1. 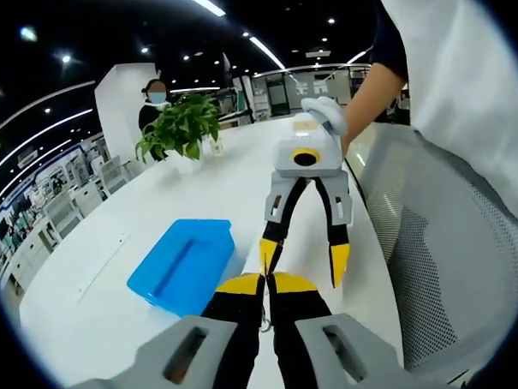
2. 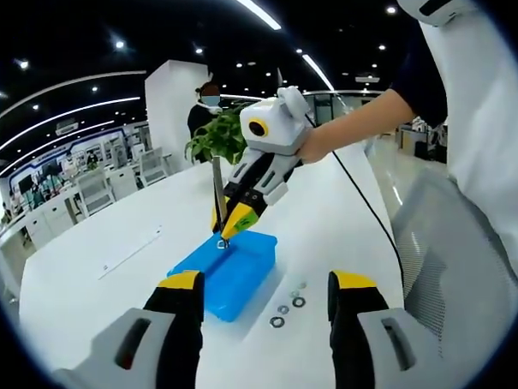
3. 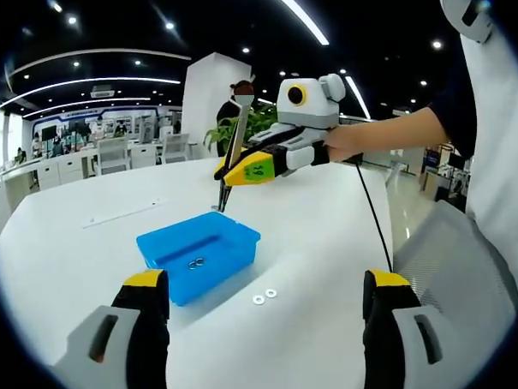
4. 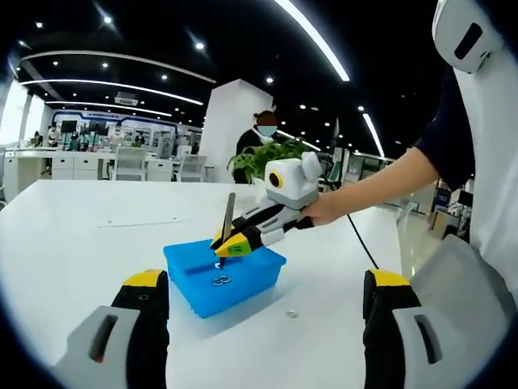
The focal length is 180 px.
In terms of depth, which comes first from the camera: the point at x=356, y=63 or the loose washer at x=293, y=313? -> the loose washer at x=293, y=313
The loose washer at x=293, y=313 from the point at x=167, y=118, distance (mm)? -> approximately 6543 mm
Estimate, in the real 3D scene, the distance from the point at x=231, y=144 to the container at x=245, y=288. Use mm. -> approximately 3314 mm
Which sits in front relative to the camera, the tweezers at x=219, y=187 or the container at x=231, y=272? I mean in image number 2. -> the tweezers
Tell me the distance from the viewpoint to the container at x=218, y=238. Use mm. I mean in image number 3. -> approximately 344 mm
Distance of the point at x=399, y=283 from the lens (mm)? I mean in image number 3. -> approximately 70 mm
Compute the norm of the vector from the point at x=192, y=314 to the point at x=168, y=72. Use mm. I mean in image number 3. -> approximately 5319 mm
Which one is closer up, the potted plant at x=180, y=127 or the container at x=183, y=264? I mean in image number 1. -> the container
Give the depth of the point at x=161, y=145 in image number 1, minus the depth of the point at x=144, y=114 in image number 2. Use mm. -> -3944 mm
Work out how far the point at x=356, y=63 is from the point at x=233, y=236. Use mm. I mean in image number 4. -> approximately 3302 mm
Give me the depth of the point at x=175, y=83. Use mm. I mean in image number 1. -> approximately 4036 mm
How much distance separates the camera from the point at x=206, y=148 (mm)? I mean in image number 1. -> approximately 1130 mm
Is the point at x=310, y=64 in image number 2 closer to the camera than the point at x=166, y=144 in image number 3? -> no
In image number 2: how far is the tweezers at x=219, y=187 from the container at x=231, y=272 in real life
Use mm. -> approximately 187 mm
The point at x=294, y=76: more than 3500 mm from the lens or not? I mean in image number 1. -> yes
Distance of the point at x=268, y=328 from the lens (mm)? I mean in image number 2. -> approximately 195 mm
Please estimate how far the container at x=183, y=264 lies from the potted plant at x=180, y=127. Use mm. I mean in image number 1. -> approximately 491 mm
